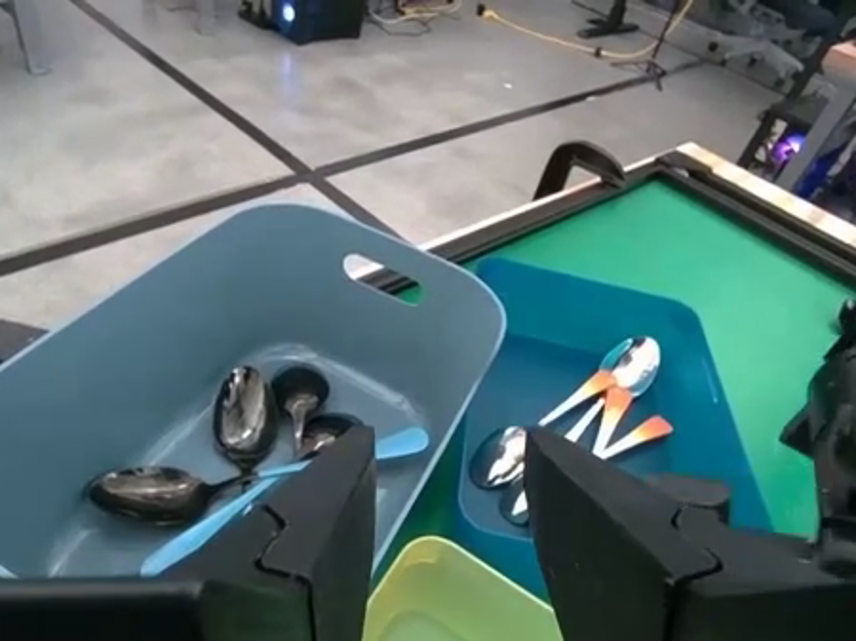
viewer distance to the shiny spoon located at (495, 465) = 43 cm
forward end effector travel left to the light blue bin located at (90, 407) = 19 cm
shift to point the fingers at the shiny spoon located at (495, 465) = right: 6 cm, down: 17 cm
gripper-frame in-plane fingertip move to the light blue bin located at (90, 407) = left: 17 cm, down: 8 cm
